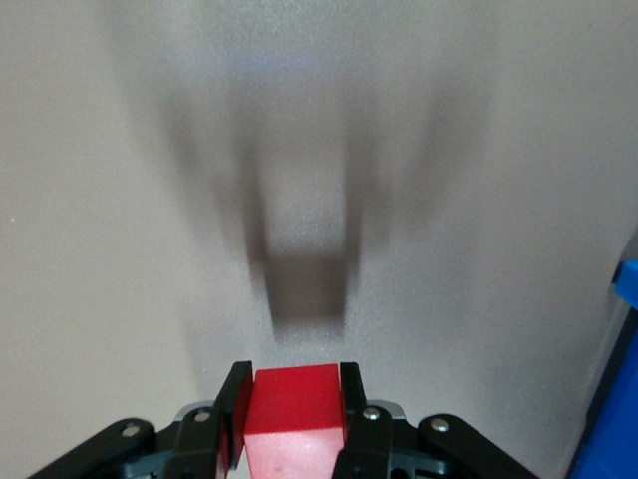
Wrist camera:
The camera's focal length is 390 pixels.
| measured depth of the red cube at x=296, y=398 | 14.3 cm |
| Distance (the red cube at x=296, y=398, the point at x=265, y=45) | 13.1 cm |
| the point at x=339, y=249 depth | 17.6 cm |
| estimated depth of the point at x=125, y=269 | 18.0 cm |
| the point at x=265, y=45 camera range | 14.1 cm |
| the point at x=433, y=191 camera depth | 16.4 cm |
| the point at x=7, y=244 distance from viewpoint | 17.4 cm |
